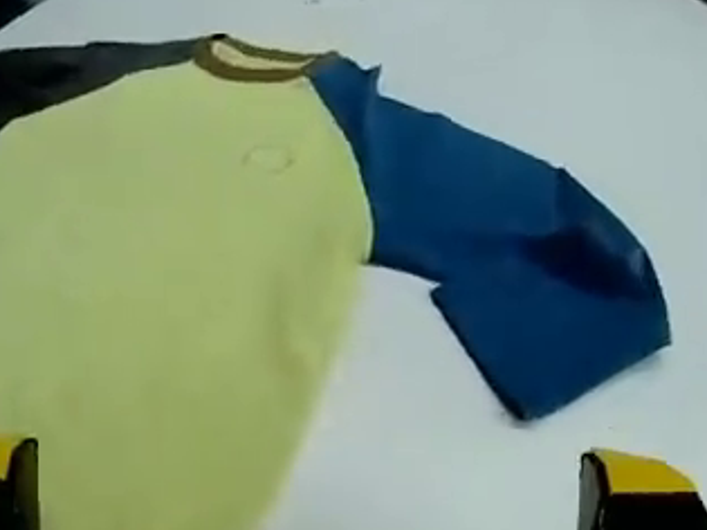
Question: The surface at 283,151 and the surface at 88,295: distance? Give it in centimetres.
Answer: My estimate is 15.6 centimetres.

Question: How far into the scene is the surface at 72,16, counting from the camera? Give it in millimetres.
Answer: Approximately 496 millimetres.

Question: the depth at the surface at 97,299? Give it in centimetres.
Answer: It's 23.3 centimetres away.

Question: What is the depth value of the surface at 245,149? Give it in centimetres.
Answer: Close to 30.9 centimetres.

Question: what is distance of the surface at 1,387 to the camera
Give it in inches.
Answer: Maybe 7.7 inches.

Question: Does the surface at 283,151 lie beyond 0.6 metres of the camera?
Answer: no

